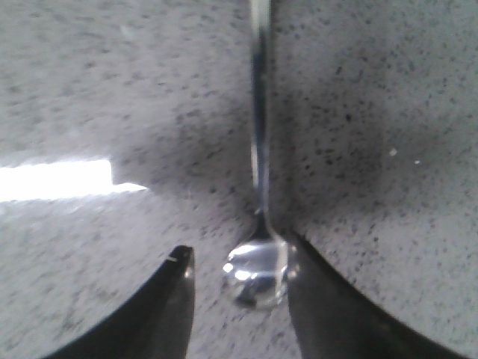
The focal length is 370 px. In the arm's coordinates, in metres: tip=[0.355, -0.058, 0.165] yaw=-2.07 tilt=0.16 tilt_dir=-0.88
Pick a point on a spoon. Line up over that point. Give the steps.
Spoon: pixel (255, 268)
Going straight down, the gripper lands at: (237, 215)
Offset right in the picture ≈ 0.008 m
Offset up in the picture ≈ -0.027 m
Picture right, in the arm's axes = (cos(yaw), sin(yaw)) = (cos(-2.07), sin(-2.07)) = (-0.479, -0.878)
Picture up, in the arm's axes = (-sin(yaw), cos(yaw)) = (0.878, -0.479)
Move = offset right × picture right + offset up × picture up = 0.008 × (-0.479, -0.878) + (-0.027) × (0.878, -0.479) = (-0.028, 0.006) m
Target = tip + move = (0.355, -0.058) + (-0.028, 0.006) = (0.327, -0.052) m
Length of the move = √((-0.028)² + 0.006²) = 0.029 m
Lined up before the move (within 0.02 m)? 0.029 ≥ 0.02, so no
